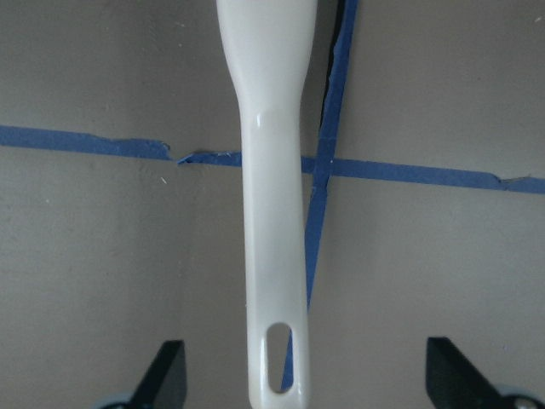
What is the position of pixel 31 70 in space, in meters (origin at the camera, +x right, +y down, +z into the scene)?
(-0.118, -0.063, 0.188)

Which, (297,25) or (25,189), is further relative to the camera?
(25,189)

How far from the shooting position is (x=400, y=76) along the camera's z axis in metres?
0.209

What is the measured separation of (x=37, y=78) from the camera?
0.621 feet

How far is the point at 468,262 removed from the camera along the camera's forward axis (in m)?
0.249

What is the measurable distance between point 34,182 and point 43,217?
0.063 ft

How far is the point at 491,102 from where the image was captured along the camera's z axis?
0.720 ft

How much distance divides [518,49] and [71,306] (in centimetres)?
28.7

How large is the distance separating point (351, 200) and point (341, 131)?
0.040 m

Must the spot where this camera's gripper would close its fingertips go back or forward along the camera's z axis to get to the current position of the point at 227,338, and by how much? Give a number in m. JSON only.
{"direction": "forward", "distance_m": 0.086}

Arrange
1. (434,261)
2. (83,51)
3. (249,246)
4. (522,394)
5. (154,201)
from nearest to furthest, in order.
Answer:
(249,246)
(83,51)
(154,201)
(434,261)
(522,394)

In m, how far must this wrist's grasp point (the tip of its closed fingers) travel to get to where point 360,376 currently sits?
0.129

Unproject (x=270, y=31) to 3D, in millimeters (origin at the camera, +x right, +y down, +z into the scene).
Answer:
(-3, -62, 142)

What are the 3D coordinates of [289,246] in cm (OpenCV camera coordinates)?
(0.5, 1.7, 14.8)

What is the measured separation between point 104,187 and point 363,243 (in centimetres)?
14.9

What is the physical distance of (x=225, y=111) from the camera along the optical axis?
204 mm

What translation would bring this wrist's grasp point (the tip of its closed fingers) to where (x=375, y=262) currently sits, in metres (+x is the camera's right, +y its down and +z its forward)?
(0.049, -0.023, 0.081)

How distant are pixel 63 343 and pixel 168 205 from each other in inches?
4.22

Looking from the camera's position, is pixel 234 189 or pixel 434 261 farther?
pixel 434 261

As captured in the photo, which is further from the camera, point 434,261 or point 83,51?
point 434,261

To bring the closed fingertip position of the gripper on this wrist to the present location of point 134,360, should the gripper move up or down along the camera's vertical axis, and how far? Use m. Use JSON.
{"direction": "down", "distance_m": 0.037}

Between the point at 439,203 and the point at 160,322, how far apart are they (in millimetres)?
181

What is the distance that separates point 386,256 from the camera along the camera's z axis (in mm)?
241

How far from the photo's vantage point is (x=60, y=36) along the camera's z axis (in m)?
0.185

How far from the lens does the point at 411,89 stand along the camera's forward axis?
21.2 cm

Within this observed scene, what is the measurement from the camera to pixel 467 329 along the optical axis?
10.42 inches

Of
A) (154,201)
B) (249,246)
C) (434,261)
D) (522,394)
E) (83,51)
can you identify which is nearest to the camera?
(249,246)
